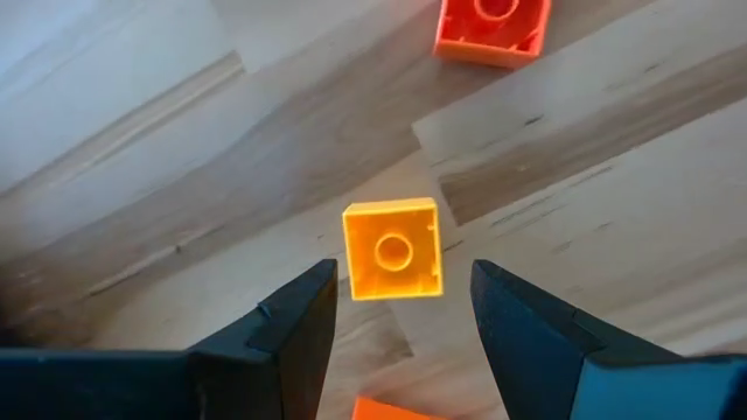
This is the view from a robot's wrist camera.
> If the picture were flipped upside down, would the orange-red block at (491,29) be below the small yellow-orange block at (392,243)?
yes
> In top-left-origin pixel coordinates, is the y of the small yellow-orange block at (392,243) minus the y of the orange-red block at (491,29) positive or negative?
positive
